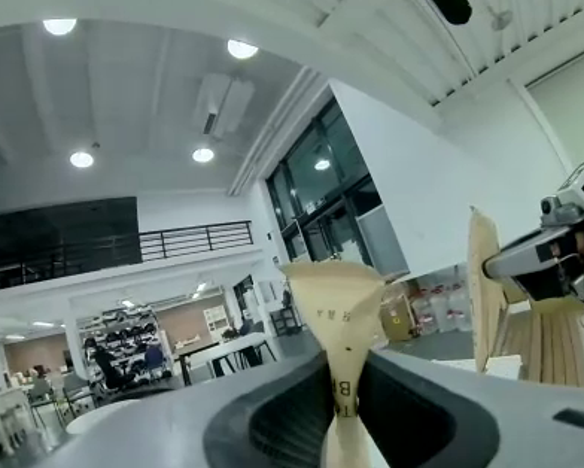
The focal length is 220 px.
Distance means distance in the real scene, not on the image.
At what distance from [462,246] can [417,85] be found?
2051 millimetres

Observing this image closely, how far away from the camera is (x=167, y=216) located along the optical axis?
644.3 centimetres

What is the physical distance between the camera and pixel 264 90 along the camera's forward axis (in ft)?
16.573

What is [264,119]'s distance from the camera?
5.955m

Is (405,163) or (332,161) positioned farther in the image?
(332,161)

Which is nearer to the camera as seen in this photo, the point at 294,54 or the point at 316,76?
the point at 294,54

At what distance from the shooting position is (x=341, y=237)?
4724 mm

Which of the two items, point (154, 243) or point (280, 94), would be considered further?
point (154, 243)

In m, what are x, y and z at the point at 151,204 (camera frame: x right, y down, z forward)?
(-4.180, -0.851, 6.332)

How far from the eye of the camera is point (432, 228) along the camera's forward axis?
2.671 metres

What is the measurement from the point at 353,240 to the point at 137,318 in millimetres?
5545

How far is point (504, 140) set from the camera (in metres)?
1.733

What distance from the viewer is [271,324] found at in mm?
6338

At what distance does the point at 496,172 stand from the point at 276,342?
5744 mm

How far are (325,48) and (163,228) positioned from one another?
6457mm

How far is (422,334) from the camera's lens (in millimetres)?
2356

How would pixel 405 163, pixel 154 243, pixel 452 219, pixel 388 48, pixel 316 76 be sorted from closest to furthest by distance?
pixel 388 48
pixel 452 219
pixel 405 163
pixel 316 76
pixel 154 243

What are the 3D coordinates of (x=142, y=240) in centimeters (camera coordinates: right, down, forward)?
(-418.3, 16.7, 591.3)

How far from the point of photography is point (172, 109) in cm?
503.8

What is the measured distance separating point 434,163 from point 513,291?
6.344ft

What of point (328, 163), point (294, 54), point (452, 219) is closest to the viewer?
point (294, 54)

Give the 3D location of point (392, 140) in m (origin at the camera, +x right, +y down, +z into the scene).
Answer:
(1.466, -1.432, 2.999)

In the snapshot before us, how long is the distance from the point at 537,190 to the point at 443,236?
4.321ft
